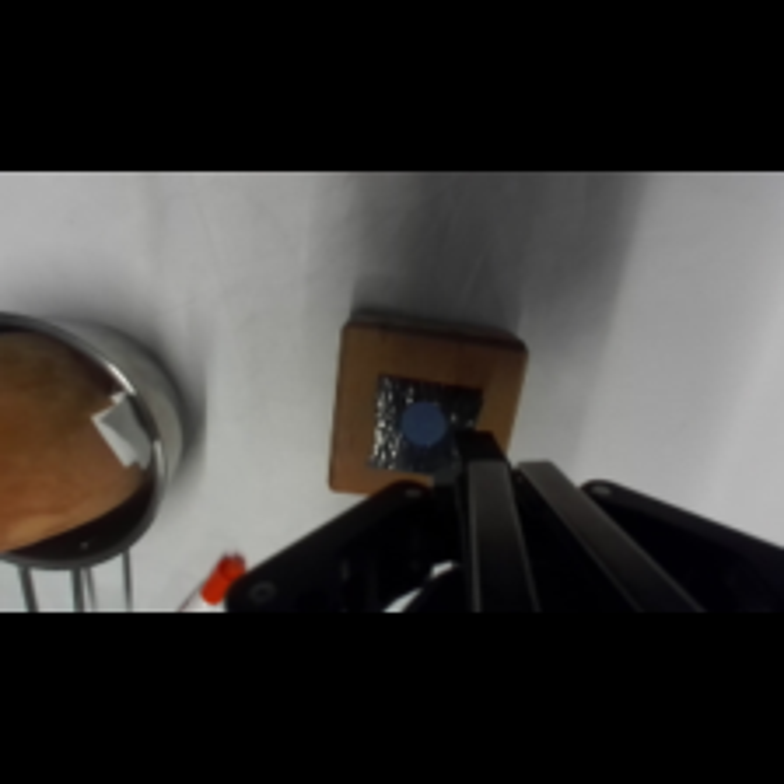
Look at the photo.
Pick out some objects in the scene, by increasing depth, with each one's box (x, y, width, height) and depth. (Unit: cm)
1. white paper piece: [91, 392, 63, 77]; 18.1 cm
2. brown wooden block: [329, 315, 199, 179]; 19.6 cm
3. blue round object: [402, 402, 46, 46]; 20.5 cm
4. black plastic sheet: [371, 374, 112, 102]; 21.0 cm
5. red plastic object: [200, 556, 48, 50]; 27.1 cm

